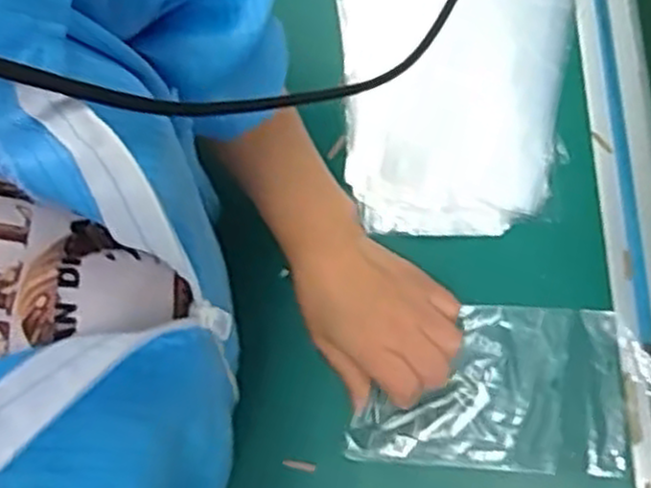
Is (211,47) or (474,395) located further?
(474,395)

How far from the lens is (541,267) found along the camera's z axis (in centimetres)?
51.2

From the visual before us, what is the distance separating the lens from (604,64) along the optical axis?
0.54m

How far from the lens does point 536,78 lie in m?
0.54

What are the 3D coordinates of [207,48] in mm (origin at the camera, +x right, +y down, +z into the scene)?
(-58, -98, 385)

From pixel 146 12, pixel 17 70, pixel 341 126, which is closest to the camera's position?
pixel 17 70

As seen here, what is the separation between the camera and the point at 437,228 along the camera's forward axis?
52.7 cm

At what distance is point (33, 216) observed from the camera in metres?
0.25

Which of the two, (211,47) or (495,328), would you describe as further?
(495,328)

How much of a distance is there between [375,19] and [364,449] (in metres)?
0.31

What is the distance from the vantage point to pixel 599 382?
0.50 m

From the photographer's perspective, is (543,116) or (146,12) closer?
(146,12)

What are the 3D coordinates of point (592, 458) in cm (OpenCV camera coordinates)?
(17.2, 13.7, 49.2)

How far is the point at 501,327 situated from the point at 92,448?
319 millimetres

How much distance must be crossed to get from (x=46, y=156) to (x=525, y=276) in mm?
356

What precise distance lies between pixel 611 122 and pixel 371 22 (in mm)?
195

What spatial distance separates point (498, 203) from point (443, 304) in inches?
3.28

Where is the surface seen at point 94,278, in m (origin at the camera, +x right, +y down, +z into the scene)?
(-0.073, 0.010, 0.266)

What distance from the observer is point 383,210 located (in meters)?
0.54

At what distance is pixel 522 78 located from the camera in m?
0.54

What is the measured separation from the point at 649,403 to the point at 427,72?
0.27 metres

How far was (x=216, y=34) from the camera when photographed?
0.38 metres

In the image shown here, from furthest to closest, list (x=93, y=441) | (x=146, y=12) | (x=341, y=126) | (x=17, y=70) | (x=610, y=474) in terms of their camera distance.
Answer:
(x=341, y=126), (x=610, y=474), (x=146, y=12), (x=93, y=441), (x=17, y=70)
